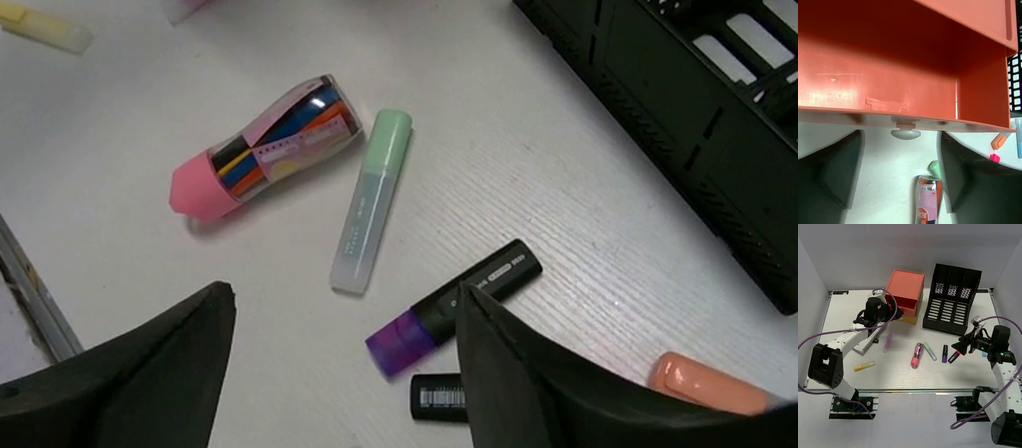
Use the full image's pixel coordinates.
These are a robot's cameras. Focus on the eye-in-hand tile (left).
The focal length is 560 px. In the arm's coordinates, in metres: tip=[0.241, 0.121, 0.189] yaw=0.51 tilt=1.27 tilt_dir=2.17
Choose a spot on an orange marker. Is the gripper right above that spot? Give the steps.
Orange marker: pixel (707, 384)
Spot straight below the gripper: (438, 373)
Offset right in the picture ~ 0.129 m
Offset up in the picture ~ -0.008 m
Picture right, in the arm's axes = (cos(yaw), sin(yaw)) = (cos(0.51), sin(0.51)) = (0.873, 0.488)
Picture up, in the arm's axes = (-sin(yaw), cos(yaw)) = (-0.488, 0.873)
Move = offset right * picture right + offset up * picture up = 0.129 * (0.873, 0.488) + (-0.008) * (-0.488, 0.873) = (0.117, 0.056) m
Goal = tip + move = (0.241, 0.121) + (0.117, 0.056) = (0.358, 0.177) m
Length of the move = sqrt(0.117**2 + 0.056**2) = 0.130 m
Lined up (within 0.02 m)? 0.130 >= 0.02, so no
